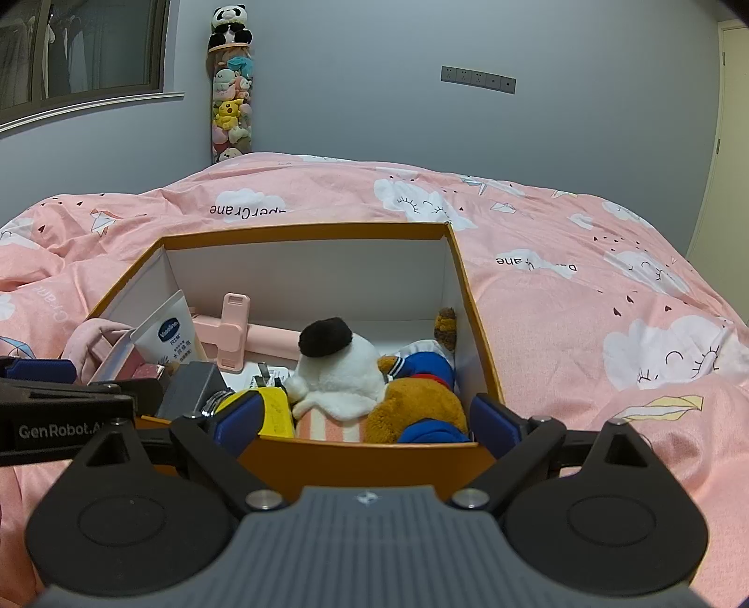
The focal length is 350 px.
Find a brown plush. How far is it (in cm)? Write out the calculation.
Location: (417, 406)
Edge pixels: (369, 414), (460, 401)
Apparent size = √((460 − 369)² + (414 − 401)²) = 92 px
Real size ≈ 5.5 cm
Depth = focal length × real size ÷ apparent size = 350 × 5.5 ÷ 92 = 20.9 cm
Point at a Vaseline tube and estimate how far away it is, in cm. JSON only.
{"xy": [169, 333], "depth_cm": 23.6}
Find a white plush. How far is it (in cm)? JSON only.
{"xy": [344, 374], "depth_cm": 21.5}
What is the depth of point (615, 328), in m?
0.303
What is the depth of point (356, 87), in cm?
177.5
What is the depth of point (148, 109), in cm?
138.4
